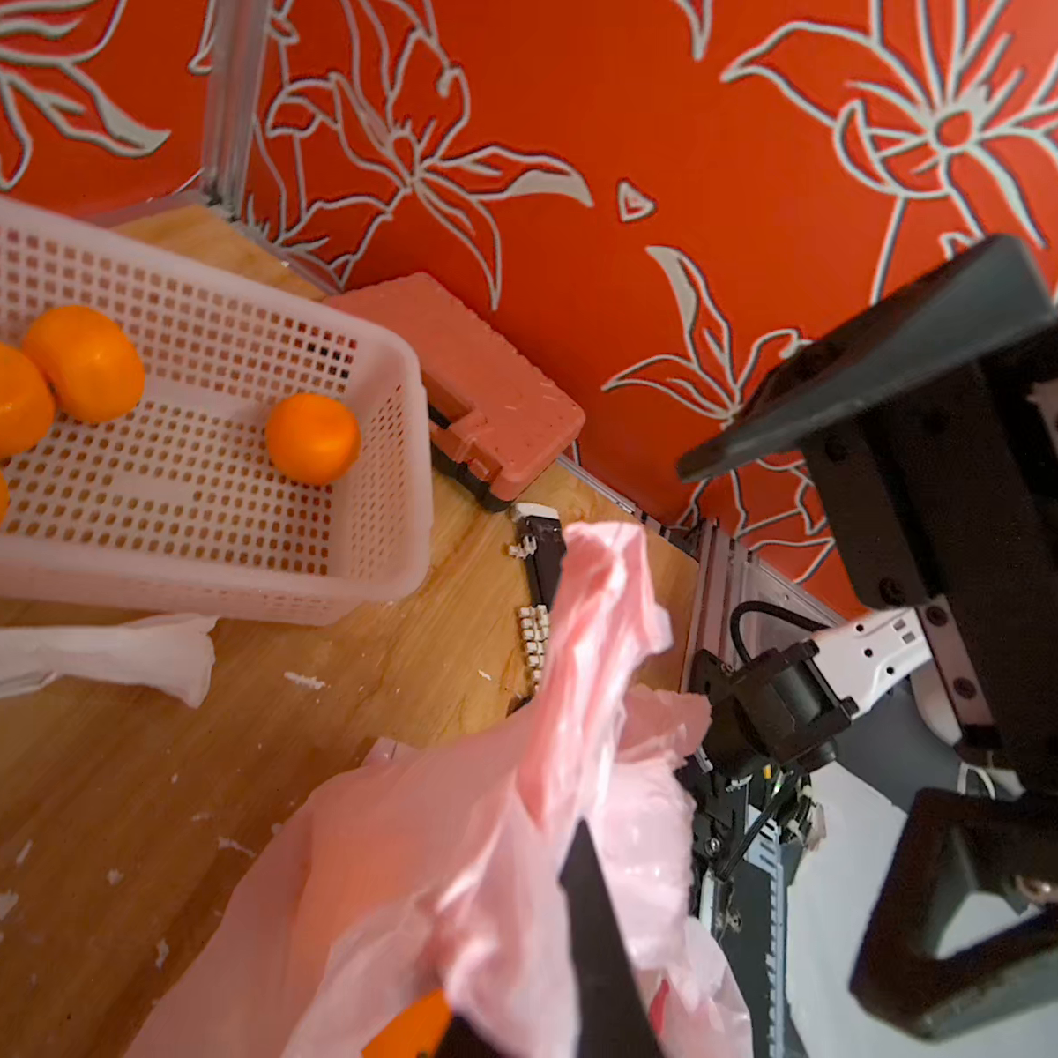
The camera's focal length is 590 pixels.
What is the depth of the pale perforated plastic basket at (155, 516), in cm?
39.6
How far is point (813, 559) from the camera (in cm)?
79.6
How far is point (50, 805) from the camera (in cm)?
31.5
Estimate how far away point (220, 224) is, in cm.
67.4
